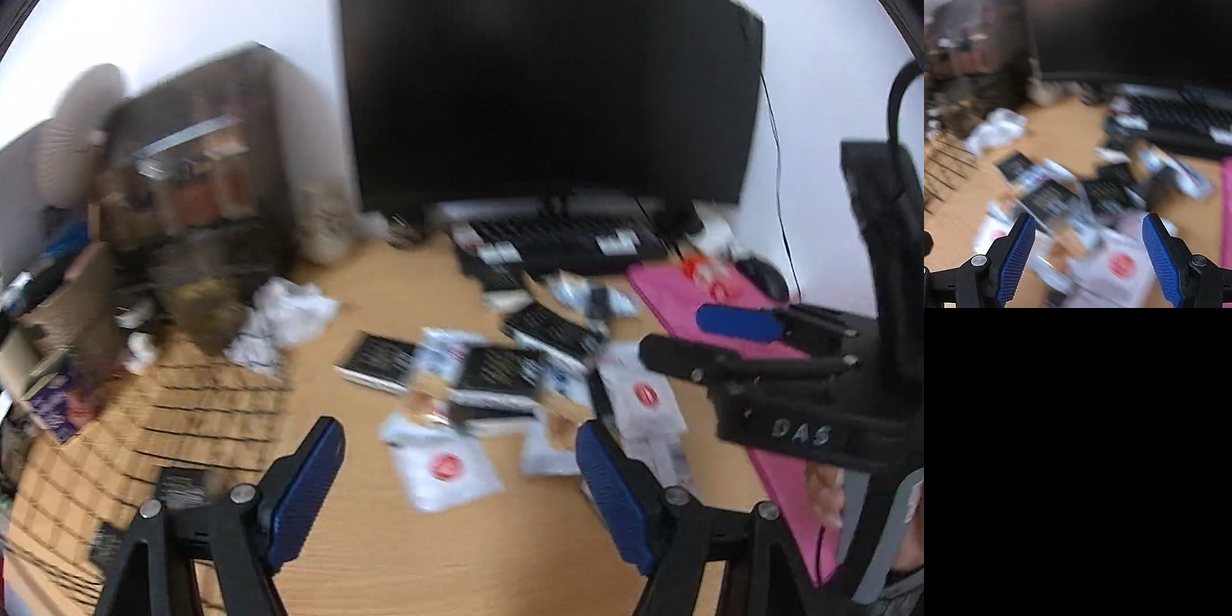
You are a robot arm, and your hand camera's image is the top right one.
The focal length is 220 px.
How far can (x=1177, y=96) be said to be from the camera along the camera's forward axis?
409 millimetres

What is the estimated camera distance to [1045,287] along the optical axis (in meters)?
0.196

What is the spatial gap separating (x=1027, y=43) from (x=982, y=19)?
6.15 inches

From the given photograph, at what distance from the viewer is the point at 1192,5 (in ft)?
0.642

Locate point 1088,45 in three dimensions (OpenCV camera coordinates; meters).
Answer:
(0.014, -0.157, 0.289)

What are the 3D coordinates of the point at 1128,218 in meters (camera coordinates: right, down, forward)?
(0.050, 0.064, 0.209)

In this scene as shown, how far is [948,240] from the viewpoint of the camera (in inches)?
9.75

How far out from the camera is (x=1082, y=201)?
0.225 meters

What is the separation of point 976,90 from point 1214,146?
0.472 metres

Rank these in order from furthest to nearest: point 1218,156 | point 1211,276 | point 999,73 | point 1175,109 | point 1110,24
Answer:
point 999,73
point 1175,109
point 1218,156
point 1110,24
point 1211,276

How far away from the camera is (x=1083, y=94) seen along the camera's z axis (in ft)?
1.533

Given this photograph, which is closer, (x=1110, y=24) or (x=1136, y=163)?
(x=1110, y=24)

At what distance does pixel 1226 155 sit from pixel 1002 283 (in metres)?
0.363

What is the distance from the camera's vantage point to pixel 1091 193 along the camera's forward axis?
22.8 cm

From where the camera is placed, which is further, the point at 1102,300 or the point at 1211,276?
the point at 1102,300

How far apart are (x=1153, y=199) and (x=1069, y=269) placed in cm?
11.6

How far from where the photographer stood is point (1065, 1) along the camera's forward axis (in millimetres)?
253

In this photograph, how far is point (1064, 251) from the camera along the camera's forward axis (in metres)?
0.203

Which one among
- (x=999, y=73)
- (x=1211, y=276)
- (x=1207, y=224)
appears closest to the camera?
(x=1211, y=276)

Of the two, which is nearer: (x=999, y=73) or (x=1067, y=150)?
(x=1067, y=150)

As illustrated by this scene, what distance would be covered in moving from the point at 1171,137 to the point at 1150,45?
154mm

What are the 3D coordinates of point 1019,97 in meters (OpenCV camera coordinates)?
(-0.140, -0.135, 0.502)

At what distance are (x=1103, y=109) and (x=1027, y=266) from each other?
1.140 feet
